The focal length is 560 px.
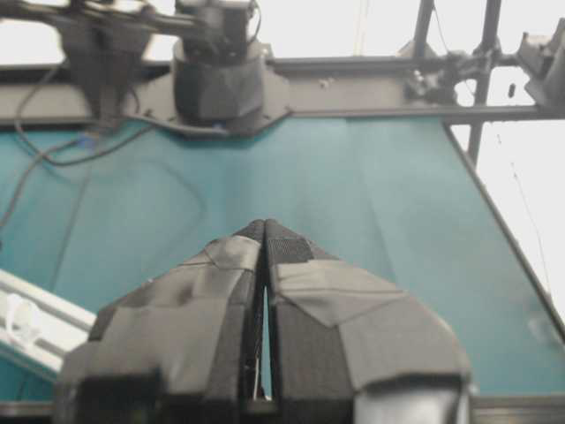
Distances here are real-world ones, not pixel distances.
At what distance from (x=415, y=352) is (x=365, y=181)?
627 mm

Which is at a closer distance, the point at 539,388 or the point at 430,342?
the point at 430,342

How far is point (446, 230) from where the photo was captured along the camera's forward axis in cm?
63.2

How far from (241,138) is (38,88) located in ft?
1.166

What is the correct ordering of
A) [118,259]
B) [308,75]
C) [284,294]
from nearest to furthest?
[284,294]
[118,259]
[308,75]

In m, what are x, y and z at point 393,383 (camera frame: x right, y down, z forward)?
(0.018, 0.025, 0.081)

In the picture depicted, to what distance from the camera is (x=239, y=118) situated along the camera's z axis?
0.790 metres

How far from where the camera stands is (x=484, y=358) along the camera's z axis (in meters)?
0.492

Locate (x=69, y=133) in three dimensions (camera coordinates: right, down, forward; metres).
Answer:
(-0.283, -0.104, 0.783)

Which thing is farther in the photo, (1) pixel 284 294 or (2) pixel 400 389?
(1) pixel 284 294

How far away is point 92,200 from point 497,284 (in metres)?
0.460

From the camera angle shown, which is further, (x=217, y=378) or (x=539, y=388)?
(x=539, y=388)

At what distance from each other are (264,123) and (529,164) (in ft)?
1.180

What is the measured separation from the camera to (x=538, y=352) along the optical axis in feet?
1.630

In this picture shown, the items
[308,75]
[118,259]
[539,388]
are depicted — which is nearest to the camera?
[539,388]

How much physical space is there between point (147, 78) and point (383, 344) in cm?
88.8

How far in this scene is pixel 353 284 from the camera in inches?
4.18

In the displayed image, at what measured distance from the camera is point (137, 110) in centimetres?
81.8

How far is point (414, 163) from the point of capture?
0.739 metres

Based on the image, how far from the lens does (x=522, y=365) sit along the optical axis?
1.596ft

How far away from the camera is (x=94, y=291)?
55.2cm

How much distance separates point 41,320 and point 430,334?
0.454m

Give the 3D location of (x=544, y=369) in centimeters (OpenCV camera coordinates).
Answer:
(23.5, 14.0, 48.3)
